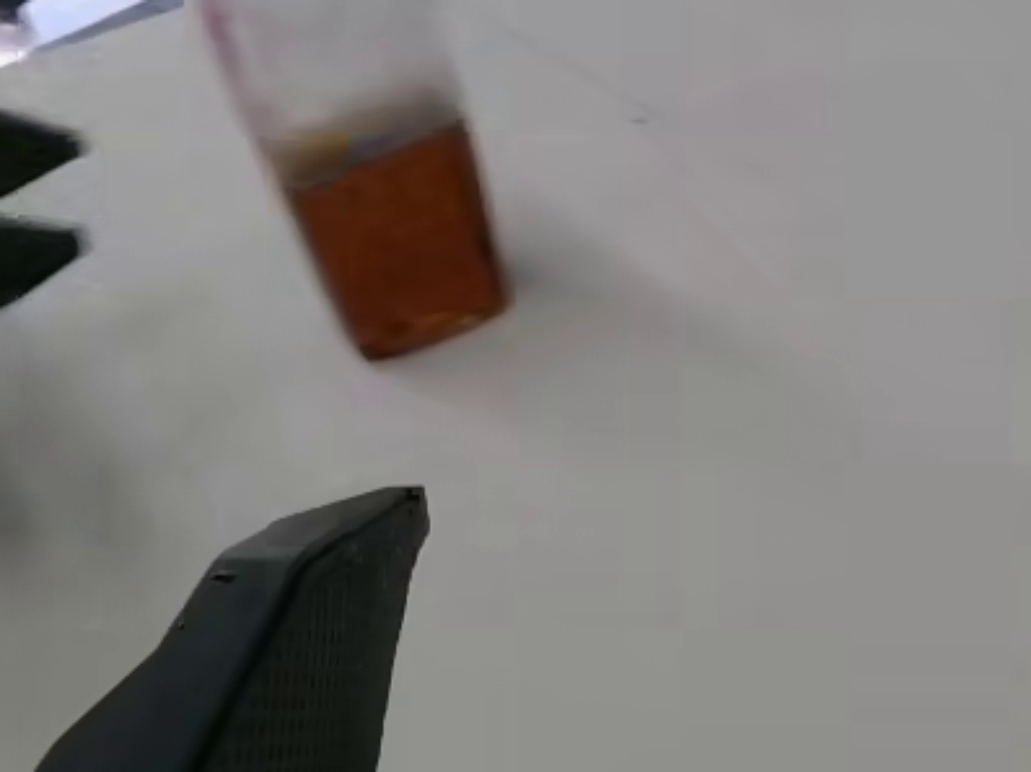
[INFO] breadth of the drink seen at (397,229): 50mm.
